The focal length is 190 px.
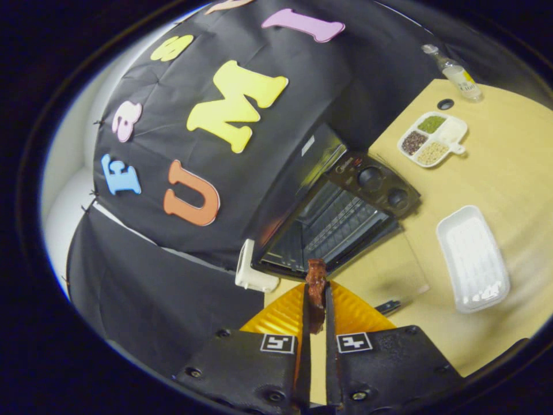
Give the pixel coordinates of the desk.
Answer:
(526, 166)

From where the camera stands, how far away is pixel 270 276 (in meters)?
0.667

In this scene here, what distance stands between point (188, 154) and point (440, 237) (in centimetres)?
86.7

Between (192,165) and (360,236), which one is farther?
(192,165)

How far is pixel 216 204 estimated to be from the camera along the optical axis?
81.4 centimetres

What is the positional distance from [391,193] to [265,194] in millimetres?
556

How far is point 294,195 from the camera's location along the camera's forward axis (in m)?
0.316

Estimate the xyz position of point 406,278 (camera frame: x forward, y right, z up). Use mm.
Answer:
(231, 210, -140)

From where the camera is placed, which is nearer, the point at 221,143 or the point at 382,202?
the point at 382,202

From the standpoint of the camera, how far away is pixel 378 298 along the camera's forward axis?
26.3 cm

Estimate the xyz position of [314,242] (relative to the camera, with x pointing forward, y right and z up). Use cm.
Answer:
(46.6, 9.7, -10.5)

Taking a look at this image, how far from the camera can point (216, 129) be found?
0.637 meters

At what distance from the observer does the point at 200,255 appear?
99.0 centimetres

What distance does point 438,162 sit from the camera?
24.7 cm

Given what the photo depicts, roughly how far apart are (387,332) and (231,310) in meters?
0.914

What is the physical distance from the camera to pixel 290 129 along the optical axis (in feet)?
1.979

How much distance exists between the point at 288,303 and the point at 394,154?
0.482 metres

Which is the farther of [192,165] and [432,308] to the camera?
[192,165]
